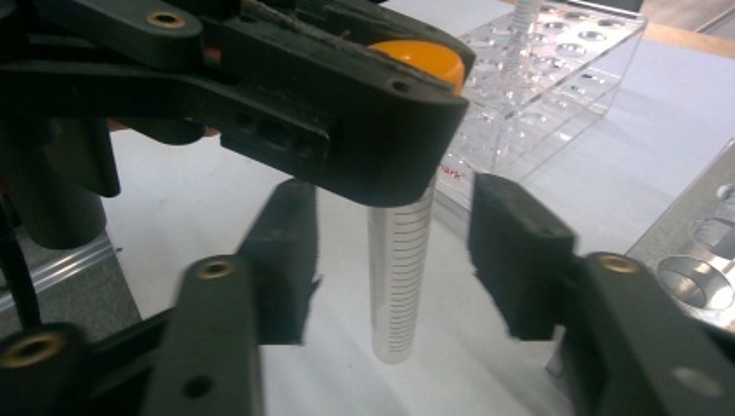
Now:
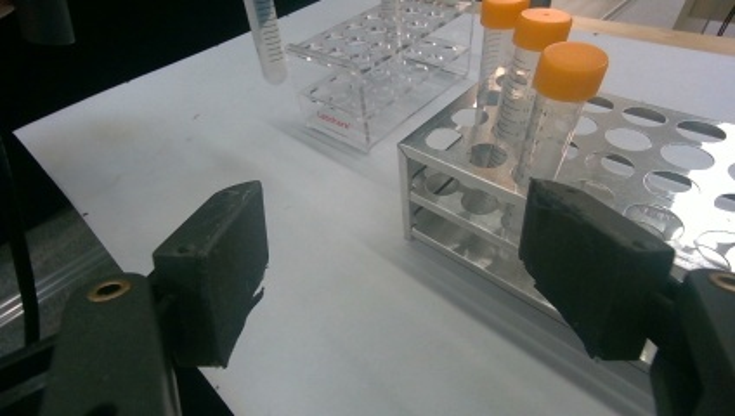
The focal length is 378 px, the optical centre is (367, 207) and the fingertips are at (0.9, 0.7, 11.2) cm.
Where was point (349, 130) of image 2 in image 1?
[462, 184]
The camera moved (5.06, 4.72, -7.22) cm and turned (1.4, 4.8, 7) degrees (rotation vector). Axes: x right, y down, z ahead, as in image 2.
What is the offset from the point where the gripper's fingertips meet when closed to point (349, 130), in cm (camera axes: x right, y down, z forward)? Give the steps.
In image 1: (462, 184)
Lens distortion: small
Corrected for the turn = (462, 184) rotated by (-1.4, -4.8, -7) degrees = (426, 184)
Parallax in x = 426 − 349 = 77 px
Pixels from centre = 426 − 367 = 59 px
Depth = (focal length × move right − pixels from centre × move ahead) ÷ parallax = (378 × 5.06 − 59 × (-7.22)) ÷ 77 = (1912.68 − (-425.98)) ÷ 77 = 2338.66 ÷ 77 = 30.4 cm
Right of the camera = (x − centre x) × depth ÷ focal length = (349 − 367) × 30.4 ÷ 378 = -1.4 cm
Down from the camera = (y − centre y) × depth ÷ focal length = (130 − 207) × 30.4 ÷ 378 = -6.2 cm
From the fingertips = (right, down, depth) − fingertips = (-1.4, -6.2, 30.4) − (0.9, 0.7, 11.2) = (-2.3, -6.9, 19.2) cm
Between the fingers? no
